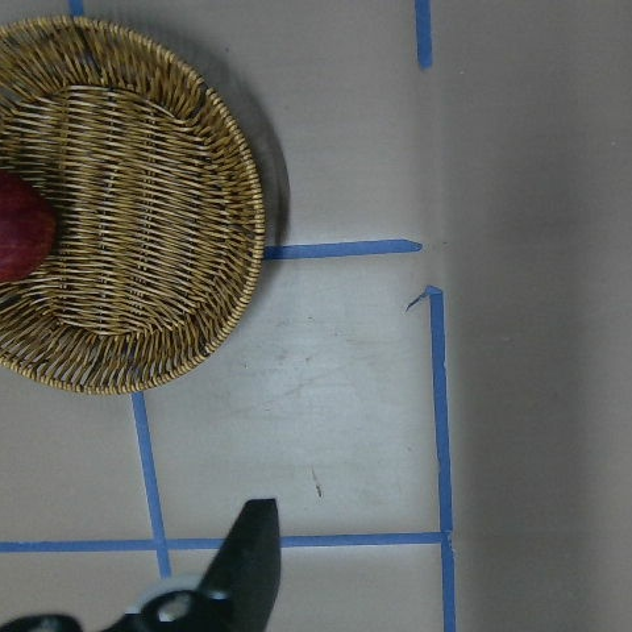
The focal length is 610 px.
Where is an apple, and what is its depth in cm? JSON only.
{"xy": [17, 220], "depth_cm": 39.0}
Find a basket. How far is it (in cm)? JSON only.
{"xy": [90, 111], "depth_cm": 42.3}
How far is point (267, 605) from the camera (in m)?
0.14
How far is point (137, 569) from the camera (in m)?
0.51
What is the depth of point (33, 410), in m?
0.48
